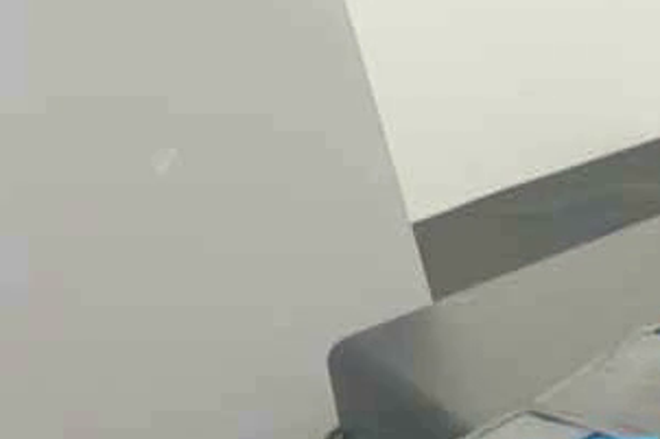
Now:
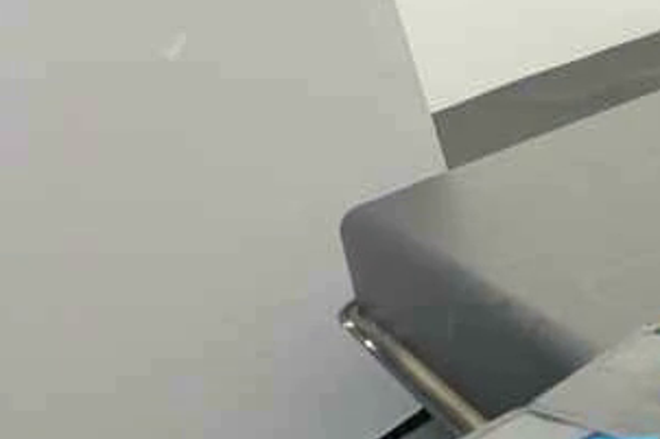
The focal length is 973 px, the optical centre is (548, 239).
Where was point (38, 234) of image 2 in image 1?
[37, 365]
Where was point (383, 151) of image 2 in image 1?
[372, 281]
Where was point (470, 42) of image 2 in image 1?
[457, 151]
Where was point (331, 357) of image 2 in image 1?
out of view
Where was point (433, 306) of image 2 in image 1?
out of view
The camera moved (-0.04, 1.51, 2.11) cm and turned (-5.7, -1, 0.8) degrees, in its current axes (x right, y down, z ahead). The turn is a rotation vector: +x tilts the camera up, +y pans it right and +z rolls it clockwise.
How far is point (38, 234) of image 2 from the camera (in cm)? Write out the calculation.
Match in image 1: (37, 365)
Lens distortion: too large to triangulate
Depth by eye ≈ 37.1 cm
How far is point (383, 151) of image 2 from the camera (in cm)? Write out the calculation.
Match in image 1: (372, 281)
Lens distortion: small
With the camera's turn undone = (372, 281) rotated by (5.7, 1, -0.8) degrees = (389, 186)
Shift in y = 186 - 151 = 35 px
Pixels from centre = 186 - 239 = -53 px
Depth = (focal length · move down - pixels from centre · move ahead) / shift = (973 · 1.51 - (-53) · 2.11) / 35 = (1469.23 - (-111.83)) / 35 = 1581.06 / 35 = 45.2 cm
